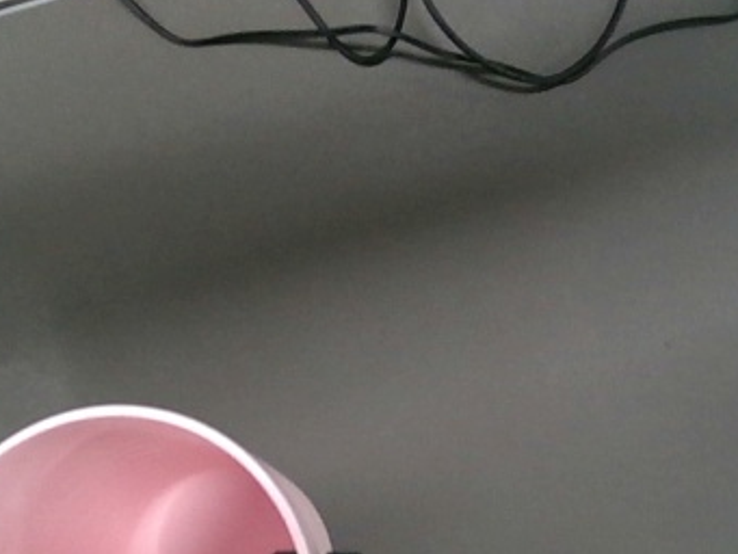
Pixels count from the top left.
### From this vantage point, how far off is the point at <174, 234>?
Around 0.487 m.

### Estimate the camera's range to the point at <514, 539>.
About 0.480 m from the camera.

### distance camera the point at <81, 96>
About 0.491 m.

